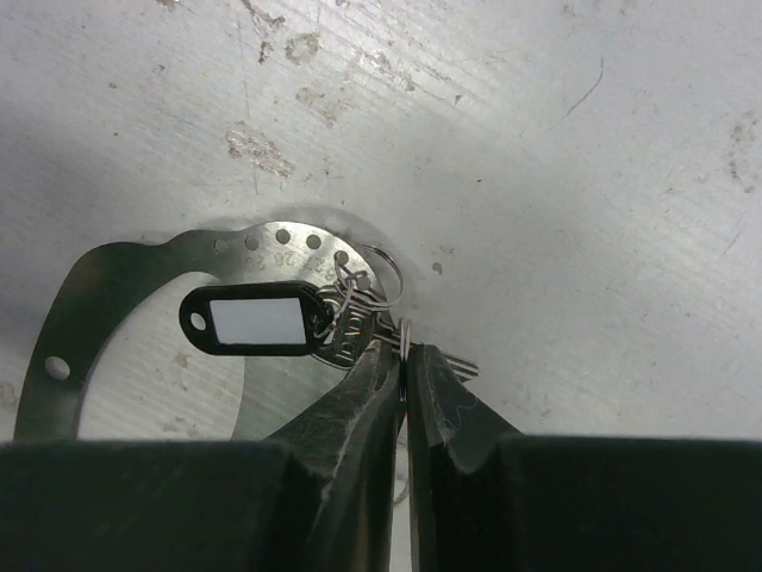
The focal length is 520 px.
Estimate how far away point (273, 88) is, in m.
0.150
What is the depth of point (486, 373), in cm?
17.7
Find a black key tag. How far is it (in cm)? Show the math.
Pixel: (266, 318)
Opposite edges: (180, 318), (331, 318)
Apparent size = 331 - 180 = 151 px
Real size ≈ 4.7 cm
Distance = focal length · real size / apparent size = 520 · 4.7 / 151 = 16.2 cm
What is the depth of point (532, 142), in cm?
15.6
